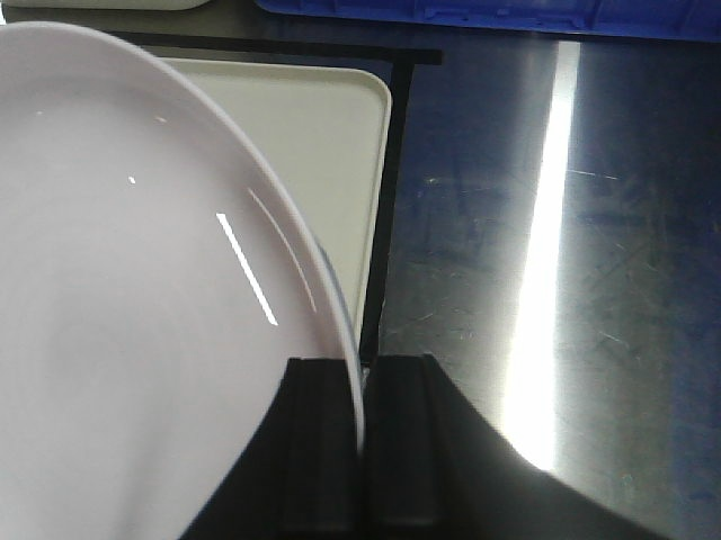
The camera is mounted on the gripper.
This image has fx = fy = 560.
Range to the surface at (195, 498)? Maybe 15.4 centimetres.
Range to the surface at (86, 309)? Maybe 17.2 centimetres.
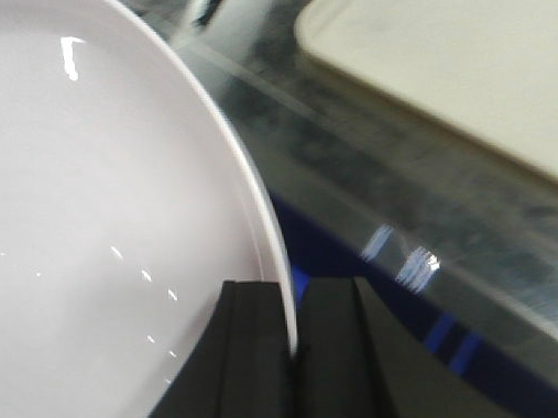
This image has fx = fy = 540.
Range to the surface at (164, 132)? Maybe 14.8 centimetres.
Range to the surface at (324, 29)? Maybe 40.2 centimetres.
